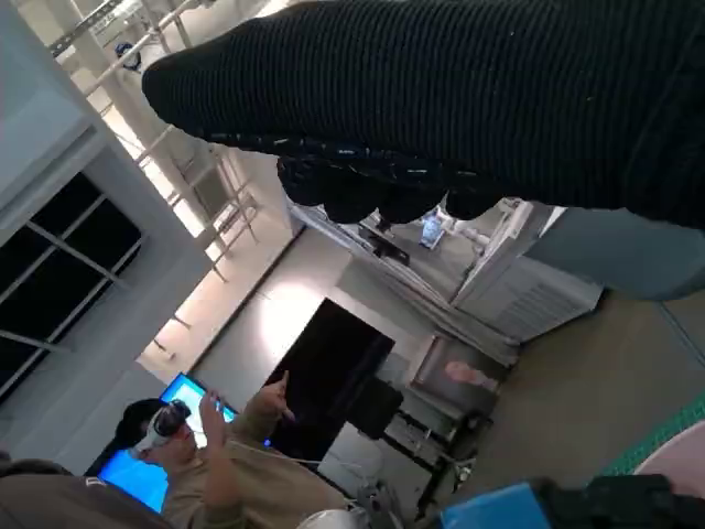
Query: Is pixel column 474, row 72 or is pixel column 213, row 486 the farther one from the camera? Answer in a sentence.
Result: That's pixel column 213, row 486.
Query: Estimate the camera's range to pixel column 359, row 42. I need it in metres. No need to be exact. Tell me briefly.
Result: About 0.07 metres from the camera.
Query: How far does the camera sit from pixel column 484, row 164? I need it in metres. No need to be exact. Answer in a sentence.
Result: It's roughly 0.07 metres from the lens.
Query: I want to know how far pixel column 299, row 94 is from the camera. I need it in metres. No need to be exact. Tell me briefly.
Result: 0.08 metres, roughly.
